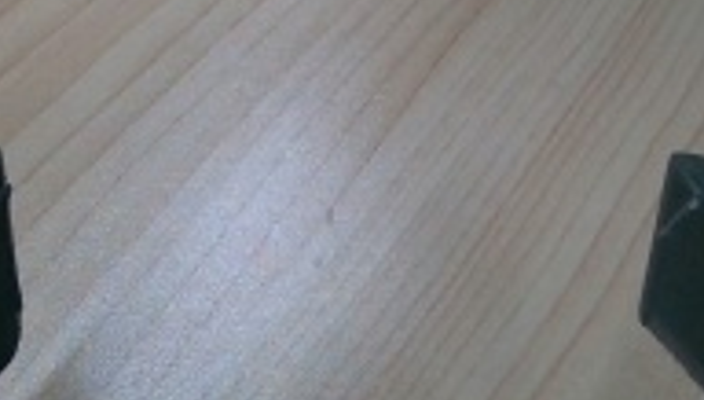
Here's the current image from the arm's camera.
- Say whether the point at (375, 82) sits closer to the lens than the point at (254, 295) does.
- No.
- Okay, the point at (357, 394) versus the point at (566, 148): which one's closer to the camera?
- The point at (357, 394).
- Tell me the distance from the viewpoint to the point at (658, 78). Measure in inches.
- 7 inches.
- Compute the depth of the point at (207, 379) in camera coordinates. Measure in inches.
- 5 inches.
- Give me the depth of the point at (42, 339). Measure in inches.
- 5 inches.
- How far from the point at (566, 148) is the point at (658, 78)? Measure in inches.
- 1 inch.
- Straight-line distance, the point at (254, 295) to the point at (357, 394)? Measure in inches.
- 1 inch.
